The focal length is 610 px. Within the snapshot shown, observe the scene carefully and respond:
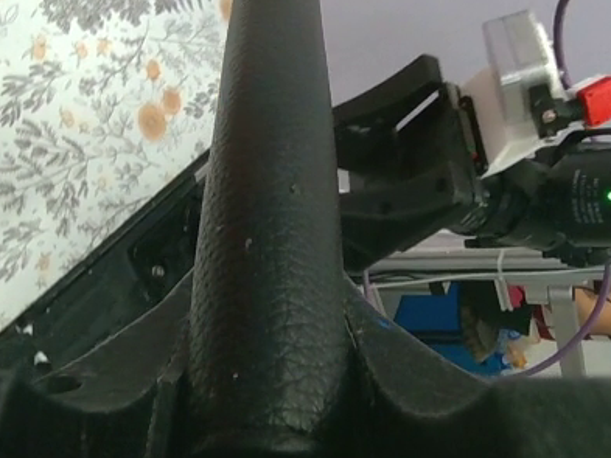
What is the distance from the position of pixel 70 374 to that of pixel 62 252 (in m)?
0.482

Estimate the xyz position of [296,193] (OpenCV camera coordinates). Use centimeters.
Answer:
(-0.2, -0.6, 9.8)

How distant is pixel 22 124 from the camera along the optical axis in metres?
0.492

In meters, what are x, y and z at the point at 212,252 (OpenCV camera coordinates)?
(-0.015, 0.004, 0.096)

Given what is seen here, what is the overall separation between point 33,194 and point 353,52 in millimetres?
453

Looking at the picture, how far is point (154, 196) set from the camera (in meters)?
0.621

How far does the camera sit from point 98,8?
1.855ft

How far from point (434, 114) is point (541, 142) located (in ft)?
0.210

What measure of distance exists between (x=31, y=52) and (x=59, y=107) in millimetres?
52

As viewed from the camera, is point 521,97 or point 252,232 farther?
point 521,97

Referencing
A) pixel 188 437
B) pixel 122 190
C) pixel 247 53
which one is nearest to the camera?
pixel 188 437

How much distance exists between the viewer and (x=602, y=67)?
2.229 ft

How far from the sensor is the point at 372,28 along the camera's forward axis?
75.5 cm

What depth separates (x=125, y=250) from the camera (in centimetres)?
58.5

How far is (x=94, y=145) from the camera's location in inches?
21.87

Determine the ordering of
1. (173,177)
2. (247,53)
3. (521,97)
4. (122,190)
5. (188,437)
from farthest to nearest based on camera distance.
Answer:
(173,177) > (122,190) > (521,97) > (247,53) > (188,437)

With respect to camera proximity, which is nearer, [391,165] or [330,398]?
[330,398]

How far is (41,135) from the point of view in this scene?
0.507 metres

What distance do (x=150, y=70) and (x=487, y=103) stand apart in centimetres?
41.2

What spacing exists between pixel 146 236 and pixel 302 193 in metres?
0.532

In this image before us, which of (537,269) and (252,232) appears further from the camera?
(537,269)

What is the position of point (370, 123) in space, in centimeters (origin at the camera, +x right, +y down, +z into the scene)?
(3.8, -6.2, 35.8)

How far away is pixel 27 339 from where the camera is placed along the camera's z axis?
0.492 metres
